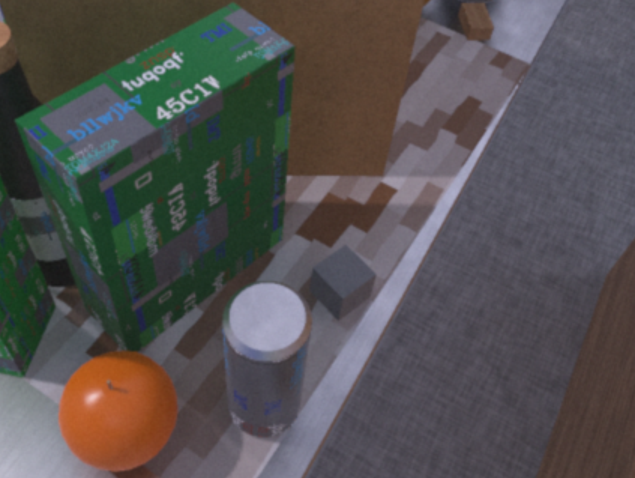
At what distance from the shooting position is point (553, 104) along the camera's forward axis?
5.756 ft

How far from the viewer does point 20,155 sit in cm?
44.9

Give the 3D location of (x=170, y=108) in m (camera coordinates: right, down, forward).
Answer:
(-0.084, -0.074, 0.400)

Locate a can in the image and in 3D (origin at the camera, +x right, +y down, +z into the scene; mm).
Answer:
[266, 356], at (-29, 67, 409)

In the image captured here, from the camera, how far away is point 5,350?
0.49m

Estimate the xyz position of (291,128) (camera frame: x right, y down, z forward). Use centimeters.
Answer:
(-2.2, -9.5, 60.5)

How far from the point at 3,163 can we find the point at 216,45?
0.519ft

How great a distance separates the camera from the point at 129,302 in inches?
19.23

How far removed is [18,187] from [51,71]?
0.393ft

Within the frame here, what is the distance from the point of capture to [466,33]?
2.584ft

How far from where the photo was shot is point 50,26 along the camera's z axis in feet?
1.65

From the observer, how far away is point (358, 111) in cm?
59.2

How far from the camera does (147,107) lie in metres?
0.40
